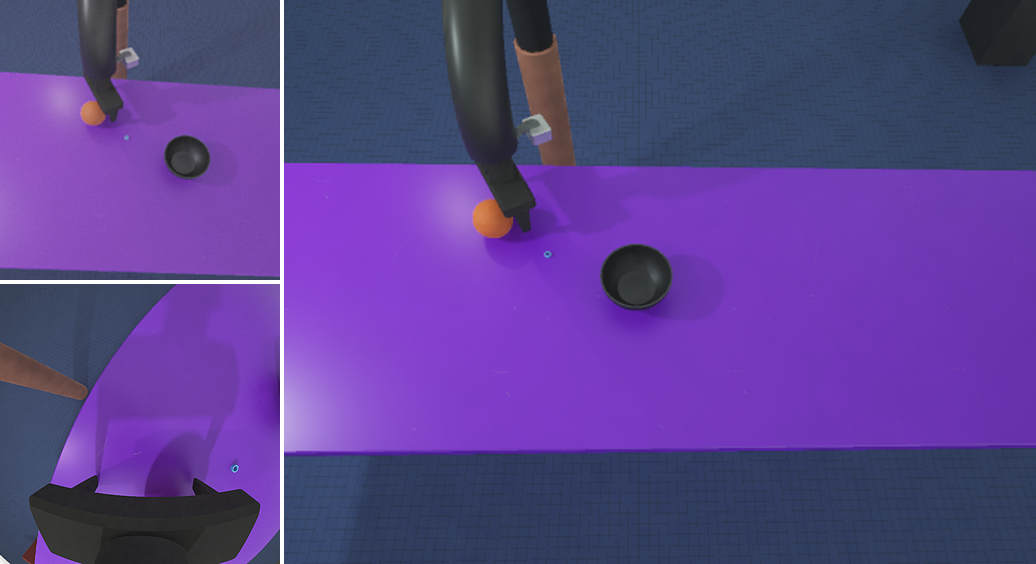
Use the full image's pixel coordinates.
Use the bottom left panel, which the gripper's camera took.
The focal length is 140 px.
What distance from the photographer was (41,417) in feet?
2.557

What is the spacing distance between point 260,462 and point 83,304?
1277 millimetres

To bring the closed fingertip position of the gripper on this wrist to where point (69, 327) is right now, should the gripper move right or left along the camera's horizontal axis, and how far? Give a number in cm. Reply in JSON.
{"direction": "left", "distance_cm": 51.0}

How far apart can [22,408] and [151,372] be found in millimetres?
1086

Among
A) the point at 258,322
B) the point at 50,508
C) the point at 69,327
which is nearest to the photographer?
the point at 50,508

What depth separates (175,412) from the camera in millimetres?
145

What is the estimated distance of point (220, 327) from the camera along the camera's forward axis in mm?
138

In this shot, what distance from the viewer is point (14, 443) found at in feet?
2.607

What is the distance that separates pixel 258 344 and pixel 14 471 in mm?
1505

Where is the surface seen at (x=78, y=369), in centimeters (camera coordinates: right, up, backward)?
(-37.5, 33.5, -76.0)

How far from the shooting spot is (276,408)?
0.142 meters

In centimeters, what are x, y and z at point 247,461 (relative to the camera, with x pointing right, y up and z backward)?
(14.6, -5.1, -14.7)

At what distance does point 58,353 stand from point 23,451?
2.471ft

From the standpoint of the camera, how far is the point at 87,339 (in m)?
0.749

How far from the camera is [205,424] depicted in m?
0.145

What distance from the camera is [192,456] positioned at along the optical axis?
14.8 cm

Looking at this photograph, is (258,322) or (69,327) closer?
(258,322)

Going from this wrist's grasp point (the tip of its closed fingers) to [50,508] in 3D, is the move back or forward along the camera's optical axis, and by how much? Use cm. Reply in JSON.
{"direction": "back", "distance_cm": 9.1}

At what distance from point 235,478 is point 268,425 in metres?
0.093

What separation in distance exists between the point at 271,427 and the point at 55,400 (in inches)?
38.38

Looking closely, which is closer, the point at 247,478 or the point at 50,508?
the point at 50,508

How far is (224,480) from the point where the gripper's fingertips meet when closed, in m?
0.104

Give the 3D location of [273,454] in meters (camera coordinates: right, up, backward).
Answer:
(0.211, -0.049, -0.146)

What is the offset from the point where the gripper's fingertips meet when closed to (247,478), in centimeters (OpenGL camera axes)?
(14.7, -1.1, -0.2)

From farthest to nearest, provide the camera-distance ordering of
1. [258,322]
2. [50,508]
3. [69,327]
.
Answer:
[69,327] > [258,322] > [50,508]

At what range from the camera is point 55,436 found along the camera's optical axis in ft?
2.574
